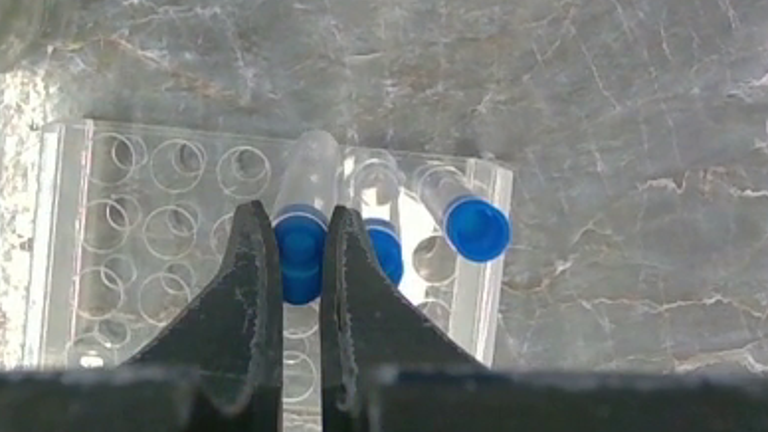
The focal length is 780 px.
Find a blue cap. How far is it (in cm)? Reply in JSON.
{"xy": [478, 230], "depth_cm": 16.6}
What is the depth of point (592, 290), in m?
0.256
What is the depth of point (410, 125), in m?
0.251
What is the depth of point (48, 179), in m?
0.248
